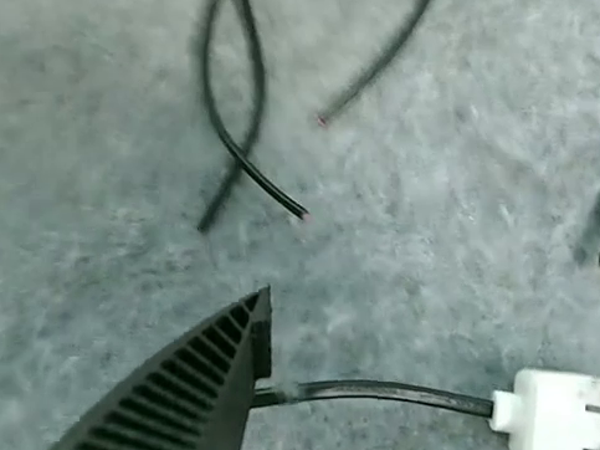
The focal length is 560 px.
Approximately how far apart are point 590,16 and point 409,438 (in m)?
0.16

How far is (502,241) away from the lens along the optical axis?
0.19m

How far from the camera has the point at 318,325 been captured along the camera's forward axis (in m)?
0.19

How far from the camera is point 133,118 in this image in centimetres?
22.3

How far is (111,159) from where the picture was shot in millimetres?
220

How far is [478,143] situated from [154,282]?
12.7 centimetres

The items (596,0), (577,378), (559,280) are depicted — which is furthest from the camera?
(596,0)

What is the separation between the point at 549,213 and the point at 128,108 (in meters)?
0.16

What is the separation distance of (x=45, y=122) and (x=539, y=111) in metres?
0.19

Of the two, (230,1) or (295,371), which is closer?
(295,371)

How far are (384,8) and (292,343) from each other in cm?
13.3

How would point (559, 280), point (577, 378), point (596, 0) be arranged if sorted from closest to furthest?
point (577, 378) < point (559, 280) < point (596, 0)

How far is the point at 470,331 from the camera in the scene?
18.4 centimetres

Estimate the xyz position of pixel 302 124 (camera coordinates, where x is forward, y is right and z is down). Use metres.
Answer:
(0.212, 0.001, -0.038)

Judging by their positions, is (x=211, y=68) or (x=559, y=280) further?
(x=211, y=68)

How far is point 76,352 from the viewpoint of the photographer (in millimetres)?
202

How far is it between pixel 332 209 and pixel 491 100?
0.229 ft

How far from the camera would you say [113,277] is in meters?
0.21

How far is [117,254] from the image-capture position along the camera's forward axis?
8.24 inches

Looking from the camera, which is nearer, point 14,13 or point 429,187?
point 429,187

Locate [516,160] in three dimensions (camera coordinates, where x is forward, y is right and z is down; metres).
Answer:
(0.196, 0.075, -0.022)

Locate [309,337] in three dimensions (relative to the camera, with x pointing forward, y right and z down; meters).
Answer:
(0.190, 0.003, 0.038)

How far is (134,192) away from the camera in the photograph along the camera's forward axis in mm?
214
